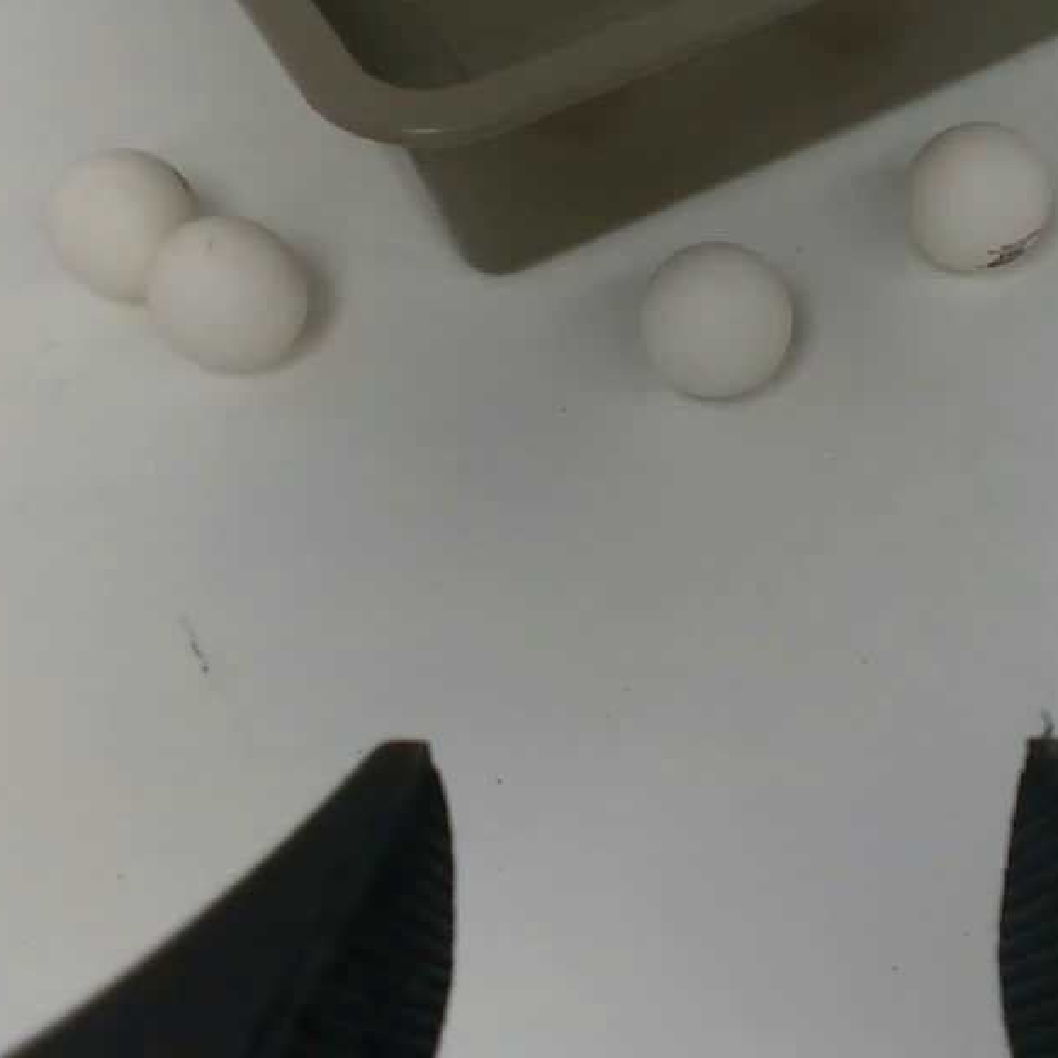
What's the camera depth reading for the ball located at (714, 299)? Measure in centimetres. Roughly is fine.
38
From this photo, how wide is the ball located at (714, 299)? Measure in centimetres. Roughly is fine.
4
